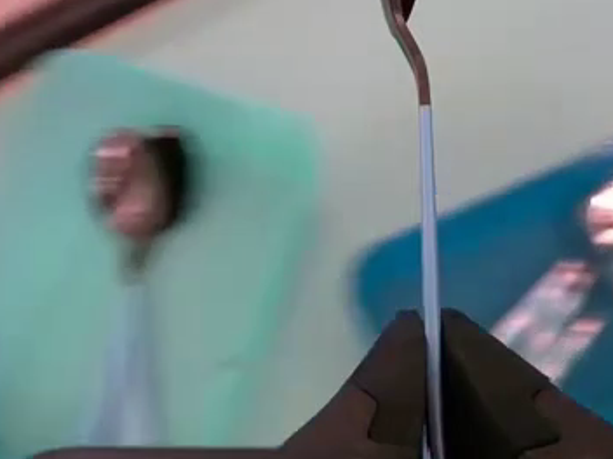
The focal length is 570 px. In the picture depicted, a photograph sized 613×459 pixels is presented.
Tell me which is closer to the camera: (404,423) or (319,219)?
(404,423)

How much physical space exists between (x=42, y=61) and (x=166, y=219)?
12.8cm

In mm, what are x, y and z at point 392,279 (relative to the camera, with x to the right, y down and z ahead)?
(46, 26, 295)

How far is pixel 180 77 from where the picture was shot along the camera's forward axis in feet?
1.126

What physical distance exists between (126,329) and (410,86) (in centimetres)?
20.9

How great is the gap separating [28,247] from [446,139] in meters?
0.237

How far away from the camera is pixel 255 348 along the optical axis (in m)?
0.300

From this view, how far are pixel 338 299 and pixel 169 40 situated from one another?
0.610ft

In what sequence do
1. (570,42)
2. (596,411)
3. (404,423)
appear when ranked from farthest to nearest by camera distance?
(570,42), (596,411), (404,423)

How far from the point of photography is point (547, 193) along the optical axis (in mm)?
299

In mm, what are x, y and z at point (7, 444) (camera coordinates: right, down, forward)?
(-146, 106, 293)

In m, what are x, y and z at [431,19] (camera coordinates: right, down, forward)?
(0.077, -0.129, 0.340)

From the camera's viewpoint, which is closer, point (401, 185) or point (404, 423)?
point (404, 423)

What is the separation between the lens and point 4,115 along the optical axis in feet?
1.120

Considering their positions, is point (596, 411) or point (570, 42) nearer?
point (596, 411)

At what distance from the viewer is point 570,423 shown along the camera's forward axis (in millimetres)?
60

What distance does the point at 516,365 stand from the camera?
0.251 ft

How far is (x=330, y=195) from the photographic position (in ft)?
1.050

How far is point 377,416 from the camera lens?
6.3cm

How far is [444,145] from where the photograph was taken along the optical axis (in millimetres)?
322

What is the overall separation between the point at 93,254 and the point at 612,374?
28.5cm

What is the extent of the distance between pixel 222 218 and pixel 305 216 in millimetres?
46

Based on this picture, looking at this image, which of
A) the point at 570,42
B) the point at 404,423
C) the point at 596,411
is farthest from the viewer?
the point at 570,42
